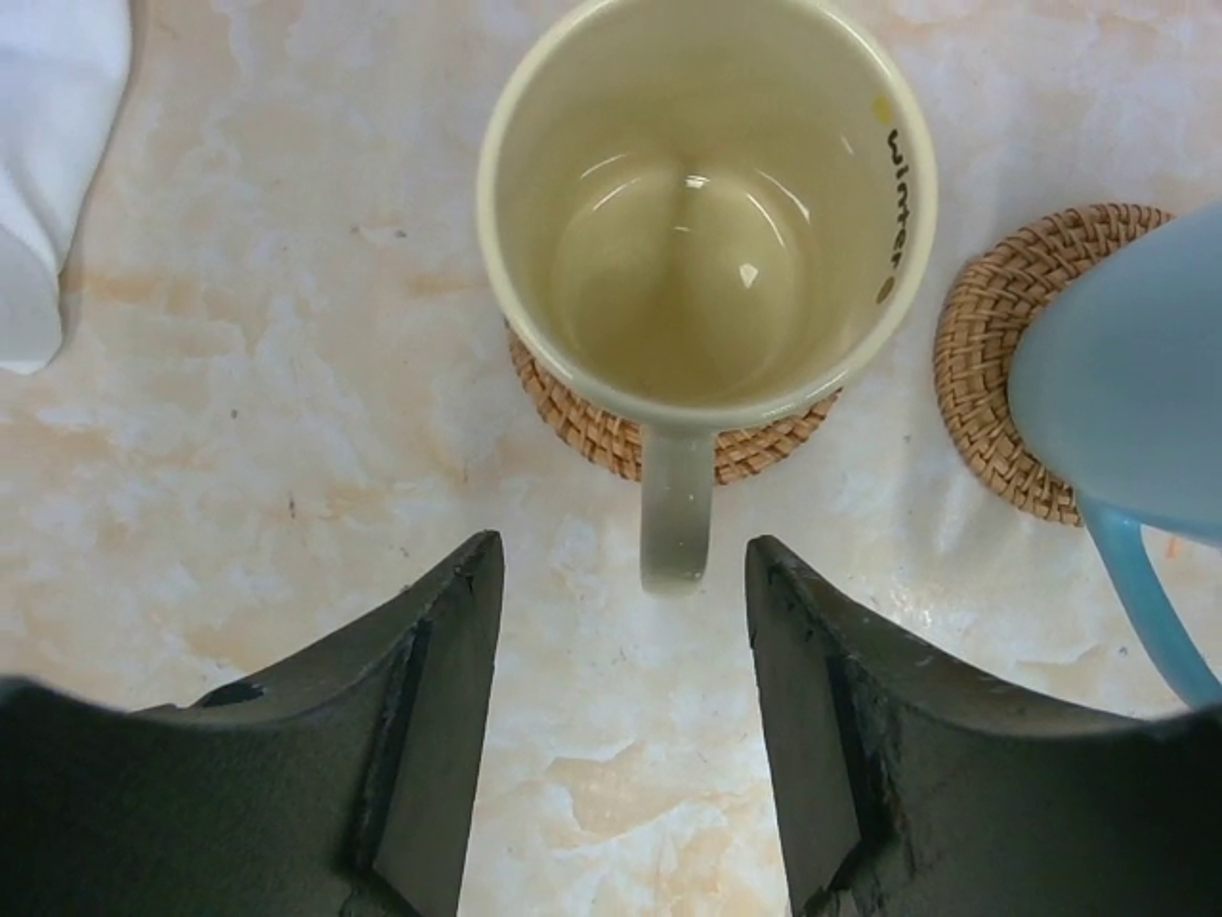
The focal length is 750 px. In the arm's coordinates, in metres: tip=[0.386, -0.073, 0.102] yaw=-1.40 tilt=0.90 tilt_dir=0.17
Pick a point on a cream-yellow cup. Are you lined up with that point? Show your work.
Cream-yellow cup: pixel (707, 195)
Spot straight below the gripper: (631, 530)
Error right in the picture ≈ 0.021 m
Error up in the picture ≈ 0.094 m
Picture right, in the arm's axes = (cos(yaw), sin(yaw)) = (cos(-1.40), sin(-1.40)) = (0.170, -0.985)
Picture up, in the arm's axes = (-sin(yaw), cos(yaw)) = (0.985, 0.170)
Move = error right × picture right + error up × picture up = 0.021 × (0.170, -0.985) + 0.094 × (0.985, 0.170) = (0.096, -0.005) m
New position = tip + move = (0.386, -0.073) + (0.096, -0.005) = (0.482, -0.078) m
Distance to move = √(0.096² + (-0.005)²) = 0.096 m
Lined up (within 0.02 m)? 0.096 ≥ 0.02, so no
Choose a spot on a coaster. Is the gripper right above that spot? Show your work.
Coaster: pixel (1007, 285)
Spot straight below the gripper: (631, 530)
Error right in the picture ≈ 0.113 m
Error up in the picture ≈ 0.073 m
Picture right, in the arm's axes = (cos(yaw), sin(yaw)) = (cos(-1.40), sin(-1.40)) = (0.170, -0.985)
Picture up, in the arm's axes = (-sin(yaw), cos(yaw)) = (0.985, 0.170)
Move = error right × picture right + error up × picture up = 0.113 × (0.170, -0.985) + 0.073 × (0.985, 0.170) = (0.091, -0.099) m
New position = tip + move = (0.386, -0.073) + (0.091, -0.099) = (0.477, -0.172) m
Distance to move = √(0.091² + (-0.099)²) = 0.134 m
Lined up (within 0.02 m)? 0.134 ≥ 0.02, so no
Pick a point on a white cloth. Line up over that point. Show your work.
White cloth: pixel (65, 48)
Spot straight below the gripper: (631, 530)
Error right in the picture ≈ -0.165 m
Error up in the picture ≈ 0.143 m
Picture right, in the arm's axes = (cos(yaw), sin(yaw)) = (cos(-1.40), sin(-1.40)) = (0.170, -0.985)
Picture up, in the arm's axes = (-sin(yaw), cos(yaw)) = (0.985, 0.170)
Move = error right × picture right + error up × picture up = -0.165 × (0.170, -0.985) + 0.143 × (0.985, 0.170) = (0.113, 0.187) m
New position = tip + move = (0.386, -0.073) + (0.113, 0.187) = (0.499, 0.114) m
Distance to move = √(0.113² + 0.187²) = 0.218 m
Already lined up (within 0.02 m)? 0.218 ≥ 0.02, so no
